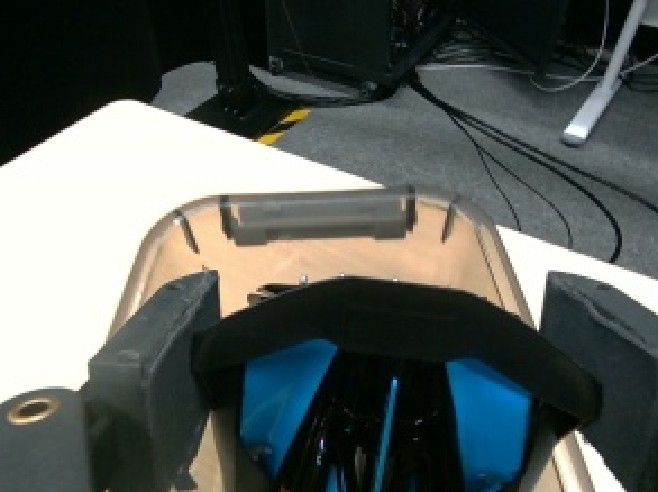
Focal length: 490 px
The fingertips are 8 in off the table.
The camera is 11 in above the table.
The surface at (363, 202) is 5 in above the table.
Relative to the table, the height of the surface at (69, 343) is 0 in.
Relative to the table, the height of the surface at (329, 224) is 4 in.
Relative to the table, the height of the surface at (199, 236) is 4 in.
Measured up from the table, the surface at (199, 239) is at 4 in.
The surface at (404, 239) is 4 in above the table.
